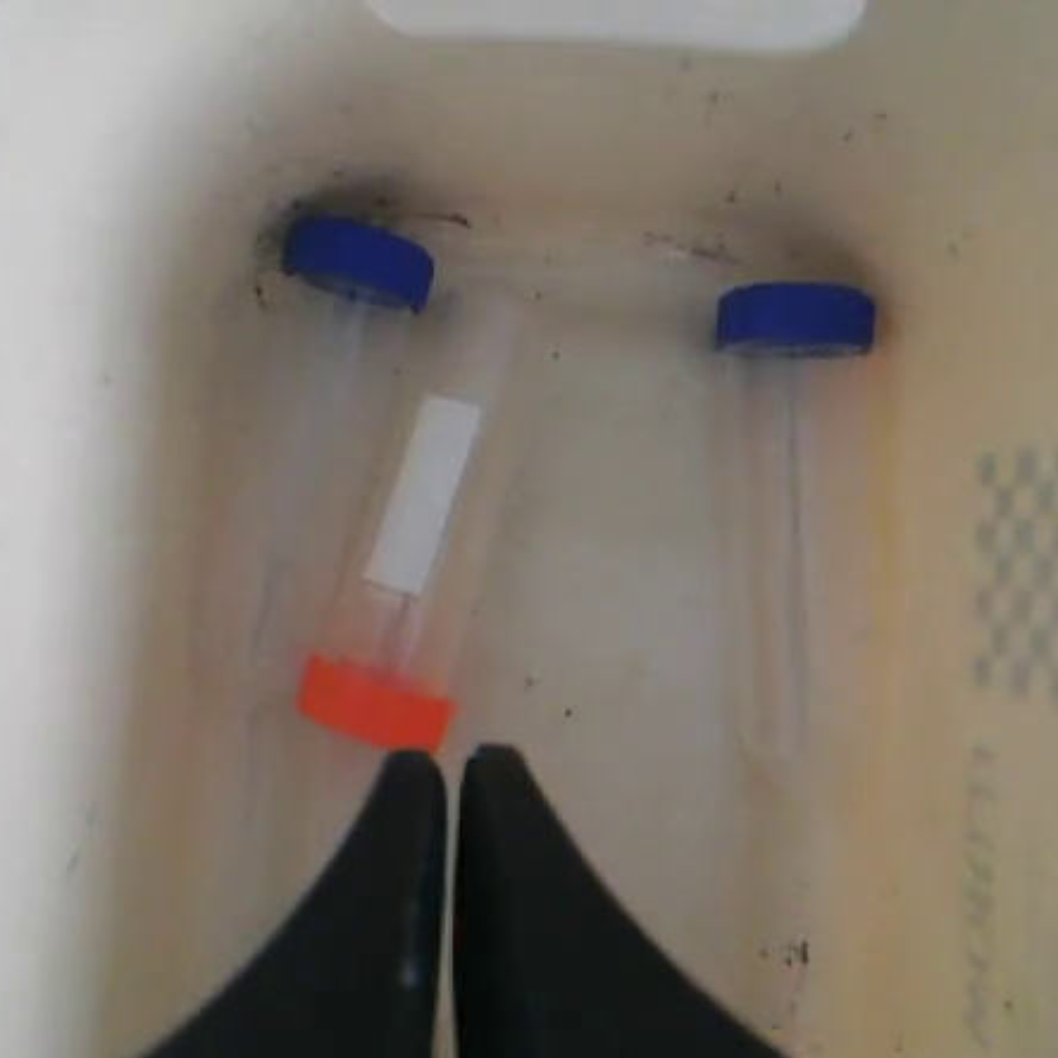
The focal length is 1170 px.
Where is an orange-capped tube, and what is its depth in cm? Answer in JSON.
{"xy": [372, 696], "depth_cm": 26.0}
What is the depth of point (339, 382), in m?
0.284
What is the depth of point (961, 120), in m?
0.200
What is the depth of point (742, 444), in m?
0.284
